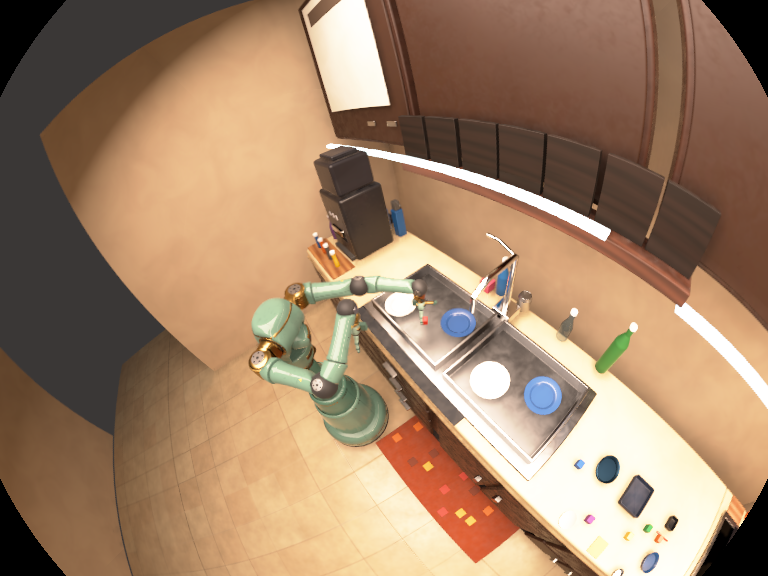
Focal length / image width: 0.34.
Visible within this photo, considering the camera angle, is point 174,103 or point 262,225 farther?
point 262,225

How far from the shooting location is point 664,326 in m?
0.777

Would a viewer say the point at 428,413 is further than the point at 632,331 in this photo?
Yes

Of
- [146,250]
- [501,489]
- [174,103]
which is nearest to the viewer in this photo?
[501,489]

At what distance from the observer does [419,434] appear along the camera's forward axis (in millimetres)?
1605

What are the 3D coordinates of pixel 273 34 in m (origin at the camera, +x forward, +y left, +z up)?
(1.110, 0.810, 1.858)

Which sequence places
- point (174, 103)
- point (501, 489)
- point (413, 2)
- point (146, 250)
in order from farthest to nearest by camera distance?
point (146, 250), point (174, 103), point (501, 489), point (413, 2)

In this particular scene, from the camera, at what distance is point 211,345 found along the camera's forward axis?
219.3cm

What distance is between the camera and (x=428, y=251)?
1542 mm

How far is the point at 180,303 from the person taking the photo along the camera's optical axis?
5.932 ft

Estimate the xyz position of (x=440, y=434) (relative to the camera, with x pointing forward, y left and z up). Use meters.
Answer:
(1.170, -0.293, -0.759)

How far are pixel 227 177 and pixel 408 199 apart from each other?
5.513ft

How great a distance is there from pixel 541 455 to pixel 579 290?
107.6 centimetres

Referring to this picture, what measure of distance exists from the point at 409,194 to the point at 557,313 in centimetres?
170.1

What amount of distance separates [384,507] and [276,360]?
134.3cm

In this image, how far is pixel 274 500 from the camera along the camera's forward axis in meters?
1.364

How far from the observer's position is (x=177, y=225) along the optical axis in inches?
59.58

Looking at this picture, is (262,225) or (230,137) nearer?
(230,137)

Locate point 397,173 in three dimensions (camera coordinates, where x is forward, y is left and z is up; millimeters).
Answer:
(2358, -132, 1120)

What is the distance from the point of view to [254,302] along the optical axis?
2.273 m

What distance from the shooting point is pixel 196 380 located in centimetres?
229.9

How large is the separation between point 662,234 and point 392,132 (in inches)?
48.10

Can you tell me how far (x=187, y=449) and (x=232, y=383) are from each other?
3.017ft
